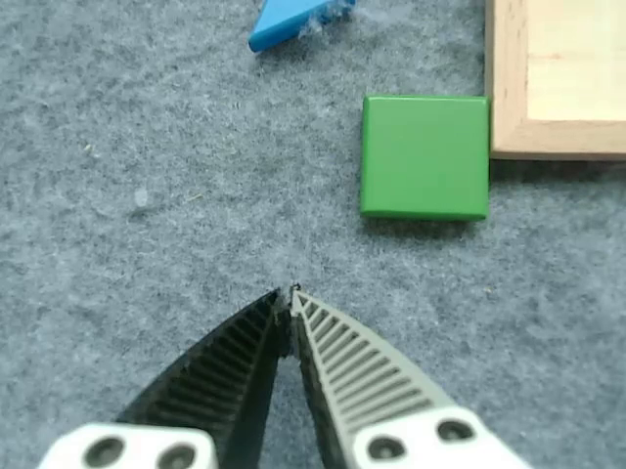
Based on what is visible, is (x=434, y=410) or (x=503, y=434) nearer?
(x=434, y=410)

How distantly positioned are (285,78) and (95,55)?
63 mm

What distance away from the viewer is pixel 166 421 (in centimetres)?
8.0

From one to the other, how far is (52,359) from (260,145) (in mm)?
93

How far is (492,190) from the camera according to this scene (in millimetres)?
132

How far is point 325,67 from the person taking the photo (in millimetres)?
138

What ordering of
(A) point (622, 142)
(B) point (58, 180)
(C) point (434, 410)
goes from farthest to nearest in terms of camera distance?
(B) point (58, 180) → (A) point (622, 142) → (C) point (434, 410)

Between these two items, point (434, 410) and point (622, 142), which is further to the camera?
point (622, 142)

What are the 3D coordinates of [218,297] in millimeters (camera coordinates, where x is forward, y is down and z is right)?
(136, 19, -29)

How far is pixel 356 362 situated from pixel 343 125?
0.074 metres

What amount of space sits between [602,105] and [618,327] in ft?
0.212

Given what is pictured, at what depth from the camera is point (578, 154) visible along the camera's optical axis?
123 millimetres

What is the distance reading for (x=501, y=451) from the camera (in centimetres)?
6.9

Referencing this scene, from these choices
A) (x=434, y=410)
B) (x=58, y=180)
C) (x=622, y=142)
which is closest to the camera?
(x=434, y=410)

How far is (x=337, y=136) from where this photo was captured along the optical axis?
0.447 feet

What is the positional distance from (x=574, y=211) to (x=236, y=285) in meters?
0.103

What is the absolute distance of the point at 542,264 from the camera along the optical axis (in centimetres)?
13.0

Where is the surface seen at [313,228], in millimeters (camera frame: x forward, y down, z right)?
(135, -2, 0)

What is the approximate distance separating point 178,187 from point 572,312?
124 mm

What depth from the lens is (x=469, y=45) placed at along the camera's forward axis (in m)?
0.135

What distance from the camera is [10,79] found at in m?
0.146

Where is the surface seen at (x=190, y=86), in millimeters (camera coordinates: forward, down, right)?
(141, -47, -39)
